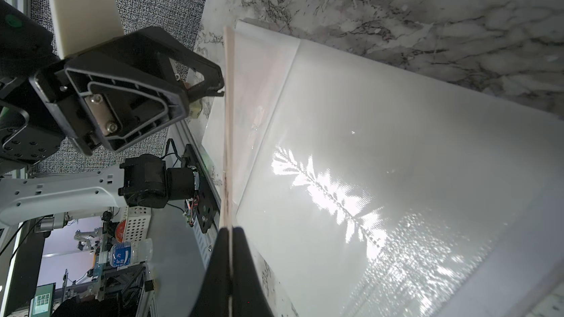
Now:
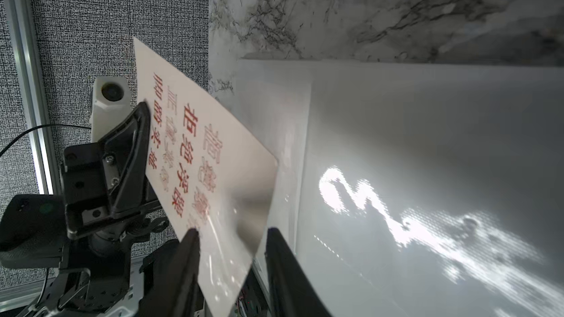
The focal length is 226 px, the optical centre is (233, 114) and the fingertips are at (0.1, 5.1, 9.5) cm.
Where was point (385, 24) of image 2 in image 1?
[347, 29]
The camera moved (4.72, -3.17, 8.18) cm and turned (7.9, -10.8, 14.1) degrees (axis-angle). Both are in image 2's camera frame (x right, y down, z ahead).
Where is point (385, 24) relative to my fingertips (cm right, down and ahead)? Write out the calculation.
Same point in image 1: (347, 29)
Lens distortion: small, but non-square pixels can throw off triangulation
Estimated depth ≈ 14.0 cm
Right of the camera ≈ 9.5 cm
Down from the camera ≈ -5.2 cm
From the fingertips = (right, down, depth) − fingertips = (9.5, -5.2, 14.0) − (0.1, 5.1, 9.5) = (9.4, -10.3, 4.5) cm
Between the fingers? no
